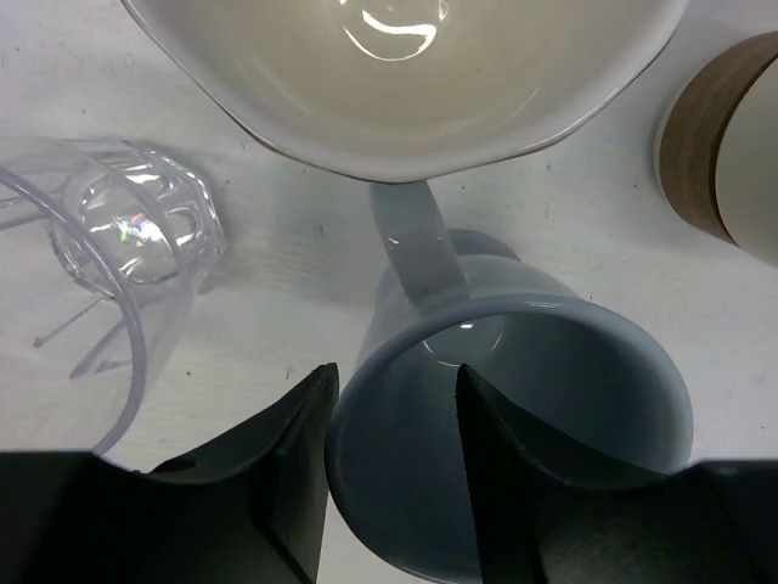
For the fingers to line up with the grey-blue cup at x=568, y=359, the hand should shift 55 mm to the right.
